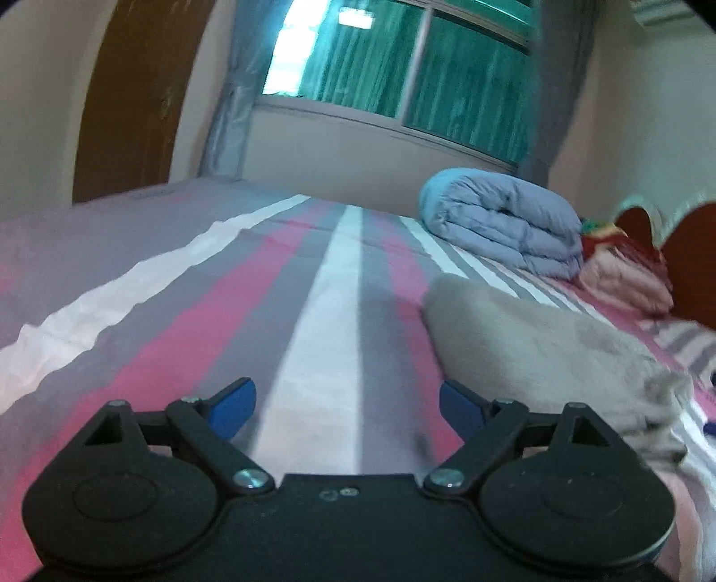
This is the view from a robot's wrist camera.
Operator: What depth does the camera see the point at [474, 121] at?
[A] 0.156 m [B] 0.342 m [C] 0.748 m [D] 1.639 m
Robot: [D]
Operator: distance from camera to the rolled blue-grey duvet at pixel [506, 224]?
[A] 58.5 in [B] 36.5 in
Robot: [B]
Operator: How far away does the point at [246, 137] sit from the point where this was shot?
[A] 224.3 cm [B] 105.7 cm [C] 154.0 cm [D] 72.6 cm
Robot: [C]
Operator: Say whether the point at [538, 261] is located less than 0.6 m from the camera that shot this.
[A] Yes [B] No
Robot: [B]
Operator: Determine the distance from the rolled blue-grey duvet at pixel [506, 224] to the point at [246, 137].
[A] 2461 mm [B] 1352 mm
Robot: [B]
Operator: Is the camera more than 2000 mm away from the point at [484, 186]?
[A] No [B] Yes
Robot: [A]
